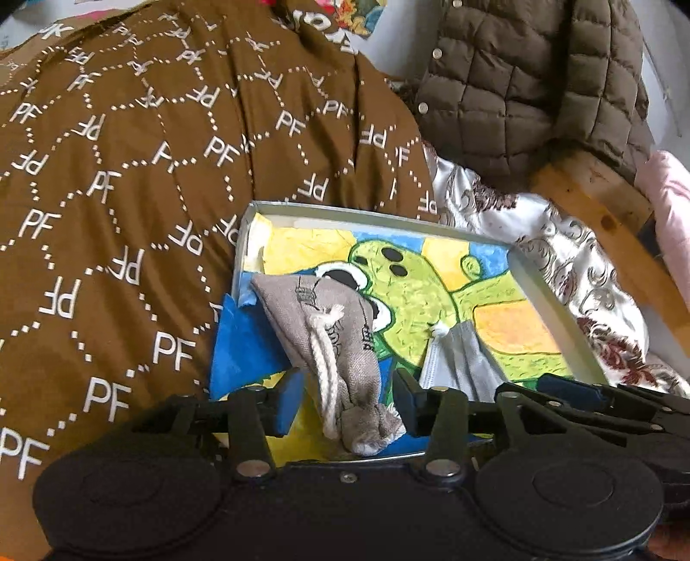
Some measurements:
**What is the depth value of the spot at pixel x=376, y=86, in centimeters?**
About 36.8 centimeters.

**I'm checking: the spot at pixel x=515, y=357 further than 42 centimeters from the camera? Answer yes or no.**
No.

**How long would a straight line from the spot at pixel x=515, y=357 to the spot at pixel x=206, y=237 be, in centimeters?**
About 32.5 centimeters.

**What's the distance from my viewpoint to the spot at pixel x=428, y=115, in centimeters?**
About 56.7 centimeters.

